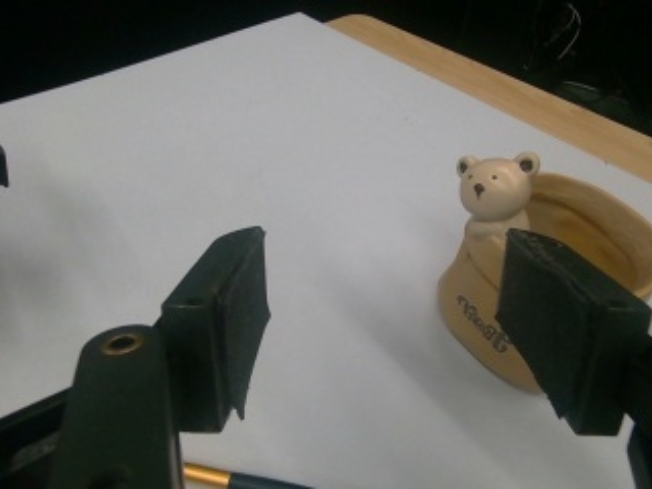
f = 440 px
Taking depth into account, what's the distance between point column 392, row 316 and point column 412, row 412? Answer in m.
0.055
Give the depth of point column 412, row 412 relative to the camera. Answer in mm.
210
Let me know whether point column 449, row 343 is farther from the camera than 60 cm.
no
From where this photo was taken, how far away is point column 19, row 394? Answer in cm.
22.5
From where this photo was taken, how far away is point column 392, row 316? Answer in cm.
24.7
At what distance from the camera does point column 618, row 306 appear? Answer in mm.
68
